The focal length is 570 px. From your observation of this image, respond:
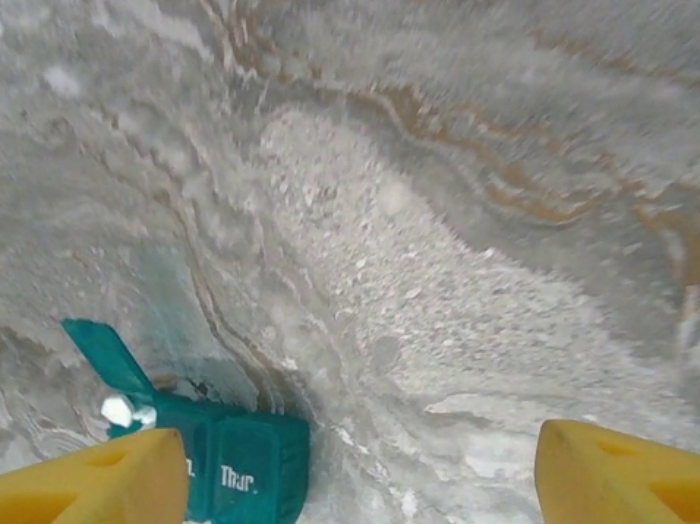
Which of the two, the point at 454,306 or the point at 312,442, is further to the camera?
the point at 312,442

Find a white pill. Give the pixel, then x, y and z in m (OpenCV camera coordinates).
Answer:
[117,409], at (-0.092, 0.058, 0.230)

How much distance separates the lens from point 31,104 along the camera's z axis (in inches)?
12.02

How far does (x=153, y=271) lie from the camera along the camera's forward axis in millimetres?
258

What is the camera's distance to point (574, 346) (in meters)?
0.174

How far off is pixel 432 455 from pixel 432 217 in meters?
0.081

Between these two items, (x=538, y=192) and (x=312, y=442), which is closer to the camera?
(x=538, y=192)

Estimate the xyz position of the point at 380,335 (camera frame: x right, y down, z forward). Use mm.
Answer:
(11, 26, 205)

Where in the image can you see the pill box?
[243,470]

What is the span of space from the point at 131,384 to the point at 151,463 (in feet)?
0.504

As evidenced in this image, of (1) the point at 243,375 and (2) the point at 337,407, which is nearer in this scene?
(2) the point at 337,407

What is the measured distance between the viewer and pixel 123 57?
272 mm

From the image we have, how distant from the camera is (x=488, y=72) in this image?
189mm

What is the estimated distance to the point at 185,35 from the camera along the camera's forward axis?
0.254 meters

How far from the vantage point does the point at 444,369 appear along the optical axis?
0.193 meters

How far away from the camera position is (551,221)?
17.8cm

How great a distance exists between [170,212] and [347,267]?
3.65 inches

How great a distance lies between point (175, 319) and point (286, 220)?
71 millimetres

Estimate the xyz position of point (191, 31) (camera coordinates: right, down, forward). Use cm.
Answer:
(-7.1, -10.4, 25.2)
